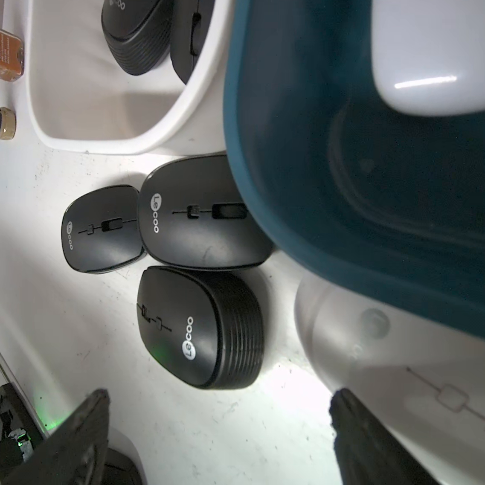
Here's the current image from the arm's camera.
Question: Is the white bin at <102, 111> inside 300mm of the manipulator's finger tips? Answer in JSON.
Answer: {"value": true}

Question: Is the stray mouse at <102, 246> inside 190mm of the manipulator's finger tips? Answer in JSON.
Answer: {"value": true}

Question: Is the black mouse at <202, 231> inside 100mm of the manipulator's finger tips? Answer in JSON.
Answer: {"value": true}

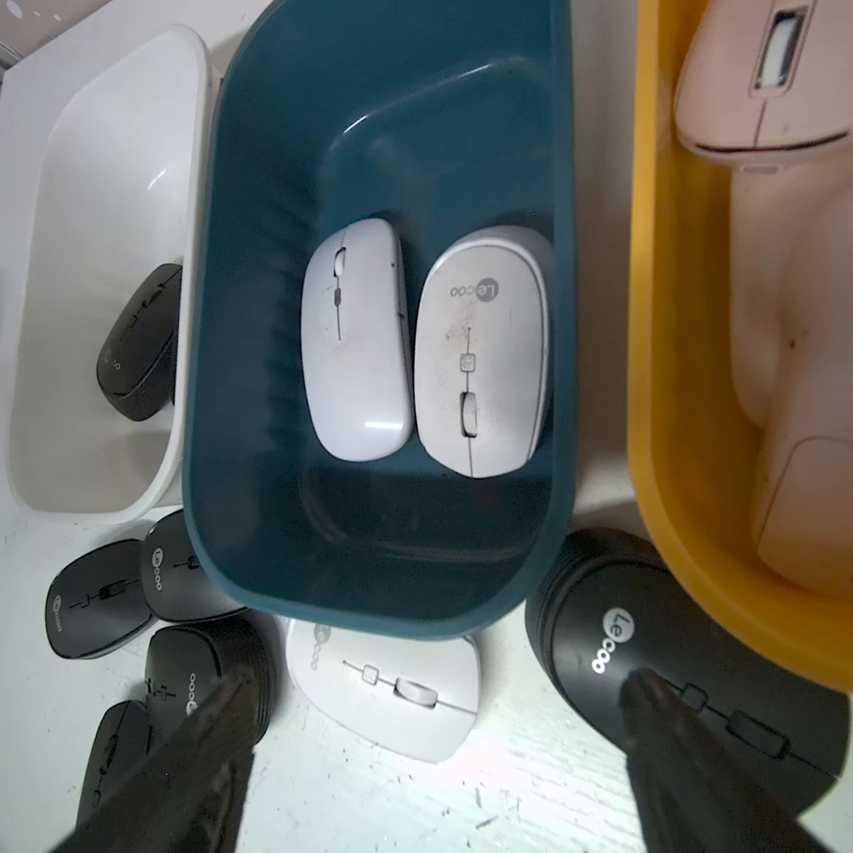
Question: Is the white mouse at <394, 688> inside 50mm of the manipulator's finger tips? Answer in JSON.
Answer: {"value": false}

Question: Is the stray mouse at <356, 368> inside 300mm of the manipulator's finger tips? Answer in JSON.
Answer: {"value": true}

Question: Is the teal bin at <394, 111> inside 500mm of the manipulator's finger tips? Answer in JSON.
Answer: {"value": true}

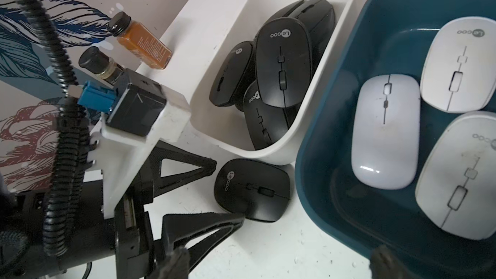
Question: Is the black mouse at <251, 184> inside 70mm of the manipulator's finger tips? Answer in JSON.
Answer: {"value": false}

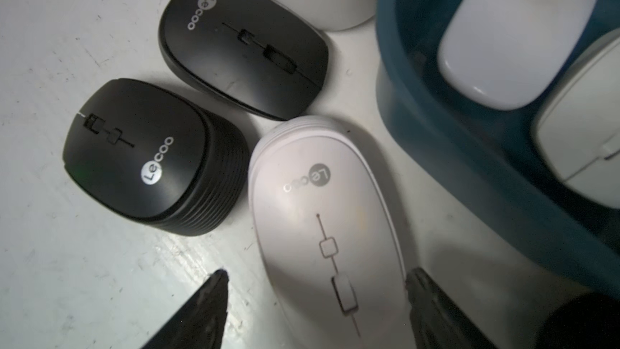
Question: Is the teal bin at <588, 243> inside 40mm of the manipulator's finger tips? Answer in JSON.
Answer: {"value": false}

